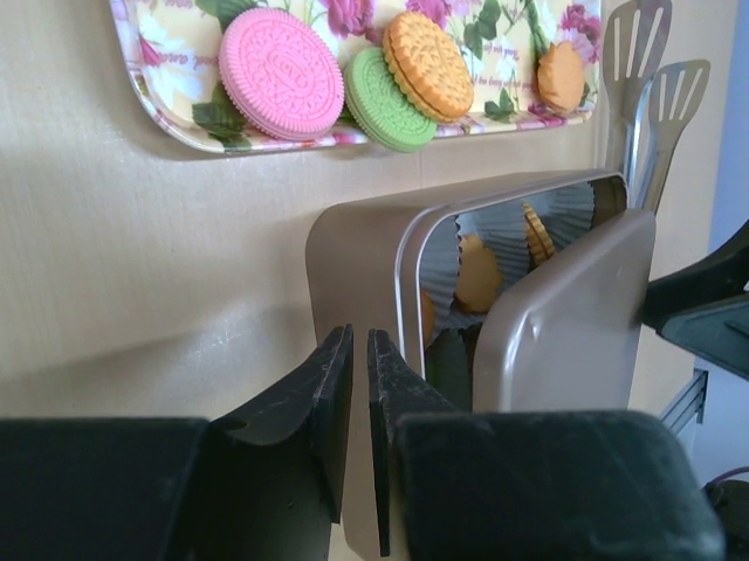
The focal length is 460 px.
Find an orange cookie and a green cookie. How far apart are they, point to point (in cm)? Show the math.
Orange cookie: pixel (559, 67), depth ≈ 26.7 cm
Green cookie: pixel (386, 116), depth ≈ 17.5 cm
Gap in the image plane ≈ 12.2 cm
Depth gap = 26.7 − 17.5 = 9.2 cm
Total distance = √(gap in the image plane² + depth gap²) = √(12.2² + 9.2²) = 15.3 cm
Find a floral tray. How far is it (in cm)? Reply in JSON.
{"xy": [170, 37], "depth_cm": 14.0}
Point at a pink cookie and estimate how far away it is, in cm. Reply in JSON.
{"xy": [282, 78], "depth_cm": 15.1}
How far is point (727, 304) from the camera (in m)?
0.252
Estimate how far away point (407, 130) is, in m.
0.181
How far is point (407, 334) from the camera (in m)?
0.158
